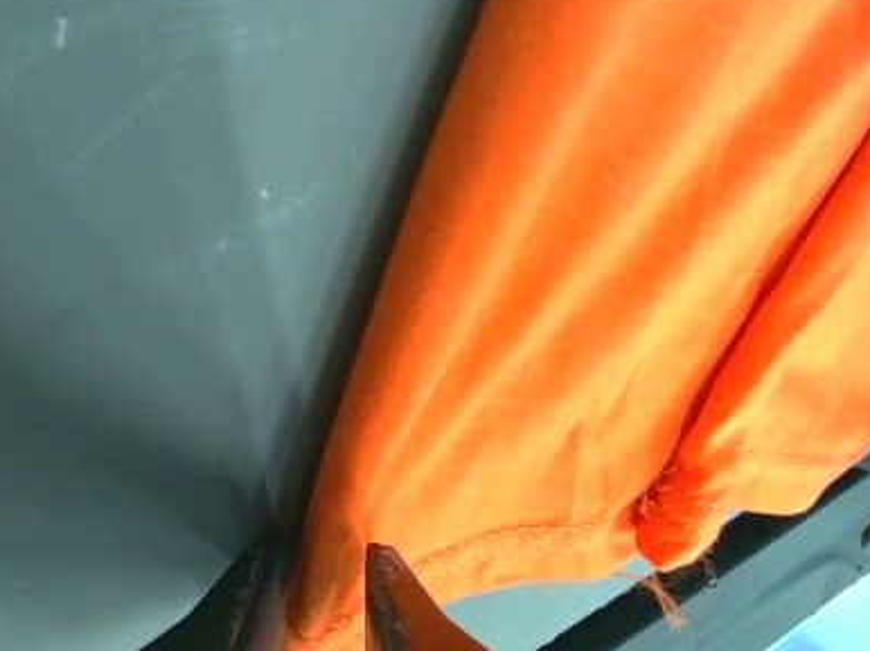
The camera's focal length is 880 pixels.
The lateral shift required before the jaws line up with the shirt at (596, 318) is 0.047 m to the right.
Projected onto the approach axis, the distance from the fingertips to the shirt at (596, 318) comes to 0.035 m.
